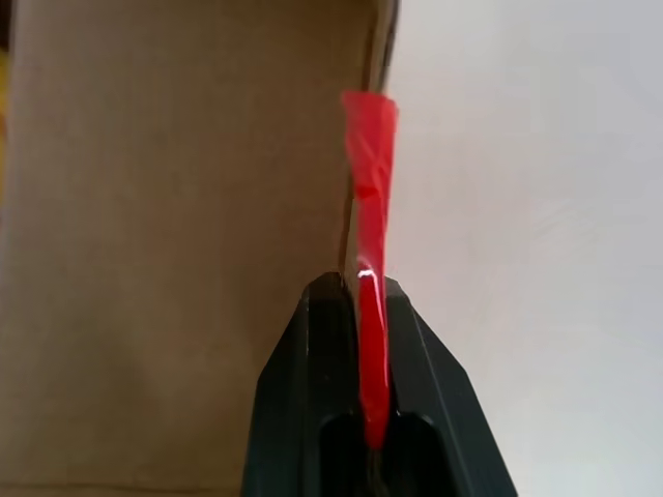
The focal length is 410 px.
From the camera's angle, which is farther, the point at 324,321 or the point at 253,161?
the point at 253,161

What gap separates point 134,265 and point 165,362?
2.9 cm

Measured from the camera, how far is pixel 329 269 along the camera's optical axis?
112mm

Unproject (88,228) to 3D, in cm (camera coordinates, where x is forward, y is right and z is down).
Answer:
(11.3, -6.7, -0.5)

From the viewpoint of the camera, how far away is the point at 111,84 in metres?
0.111

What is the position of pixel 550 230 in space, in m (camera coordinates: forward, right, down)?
(0.171, 0.097, -0.007)

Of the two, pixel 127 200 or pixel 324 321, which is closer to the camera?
pixel 324 321

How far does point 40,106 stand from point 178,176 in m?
0.043

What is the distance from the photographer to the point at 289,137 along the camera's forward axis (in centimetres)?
11.1

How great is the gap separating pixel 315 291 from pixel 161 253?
58 millimetres

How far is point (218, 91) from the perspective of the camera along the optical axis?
112mm

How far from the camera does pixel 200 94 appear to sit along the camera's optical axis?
0.112 meters

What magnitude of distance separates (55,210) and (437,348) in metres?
0.109

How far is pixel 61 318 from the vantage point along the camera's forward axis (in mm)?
114

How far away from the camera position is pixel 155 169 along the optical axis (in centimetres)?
11.3

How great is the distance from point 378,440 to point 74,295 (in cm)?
9.7

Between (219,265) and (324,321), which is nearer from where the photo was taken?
(324,321)

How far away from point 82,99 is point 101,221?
0.034 m

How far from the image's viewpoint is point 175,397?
0.112 metres

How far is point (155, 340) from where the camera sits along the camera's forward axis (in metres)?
0.114

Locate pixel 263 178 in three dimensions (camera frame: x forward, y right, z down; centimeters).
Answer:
(11.3, -1.7, -1.9)
